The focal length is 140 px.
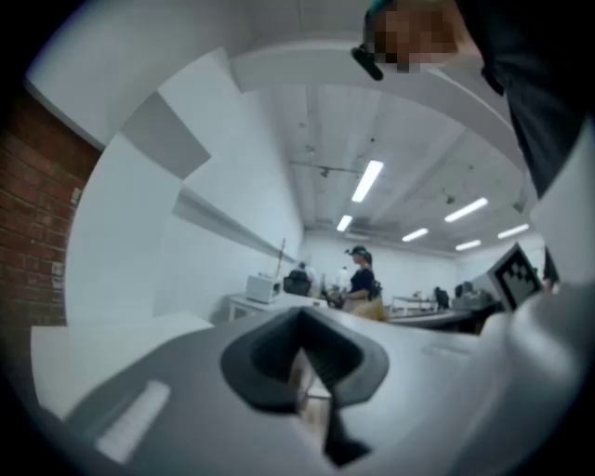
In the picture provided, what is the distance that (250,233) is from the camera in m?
1.667

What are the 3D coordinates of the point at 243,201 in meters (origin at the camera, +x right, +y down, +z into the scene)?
(-0.514, -0.352, 1.239)

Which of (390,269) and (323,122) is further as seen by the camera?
(390,269)

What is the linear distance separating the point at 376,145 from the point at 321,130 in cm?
97.1

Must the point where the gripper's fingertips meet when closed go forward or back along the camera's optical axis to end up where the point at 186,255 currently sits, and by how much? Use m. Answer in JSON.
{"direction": "forward", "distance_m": 0.732}

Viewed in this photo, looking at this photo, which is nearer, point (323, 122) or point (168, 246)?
point (168, 246)

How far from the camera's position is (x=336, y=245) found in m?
5.728

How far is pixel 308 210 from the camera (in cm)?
463.2

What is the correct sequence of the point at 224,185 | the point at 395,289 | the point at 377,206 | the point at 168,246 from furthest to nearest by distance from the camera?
the point at 395,289
the point at 377,206
the point at 224,185
the point at 168,246

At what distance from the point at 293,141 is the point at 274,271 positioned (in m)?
2.588

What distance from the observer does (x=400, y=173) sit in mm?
2404

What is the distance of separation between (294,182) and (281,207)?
3.446ft

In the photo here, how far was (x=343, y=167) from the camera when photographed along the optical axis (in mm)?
2668

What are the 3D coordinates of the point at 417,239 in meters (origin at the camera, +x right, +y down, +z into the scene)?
(5.475, 0.022, 5.291)

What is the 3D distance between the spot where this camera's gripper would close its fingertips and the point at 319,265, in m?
5.592

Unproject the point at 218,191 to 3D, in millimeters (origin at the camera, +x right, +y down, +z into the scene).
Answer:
(-568, -344, 902)

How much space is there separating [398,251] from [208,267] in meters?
6.565

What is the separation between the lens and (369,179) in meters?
2.208

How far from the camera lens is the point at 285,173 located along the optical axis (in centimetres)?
239.9

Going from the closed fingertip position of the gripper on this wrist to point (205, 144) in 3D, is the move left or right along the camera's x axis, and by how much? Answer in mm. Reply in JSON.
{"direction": "left", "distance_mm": 440}

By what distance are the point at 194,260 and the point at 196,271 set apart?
0.097m

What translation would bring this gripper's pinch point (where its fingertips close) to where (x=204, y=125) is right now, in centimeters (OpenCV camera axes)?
(-43.8, -57.1, 35.6)

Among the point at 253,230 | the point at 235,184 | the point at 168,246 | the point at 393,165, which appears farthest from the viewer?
the point at 393,165

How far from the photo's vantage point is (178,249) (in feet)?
2.534

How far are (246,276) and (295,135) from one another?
87.58 inches

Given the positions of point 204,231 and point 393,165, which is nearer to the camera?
point 204,231

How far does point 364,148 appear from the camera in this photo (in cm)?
206.8
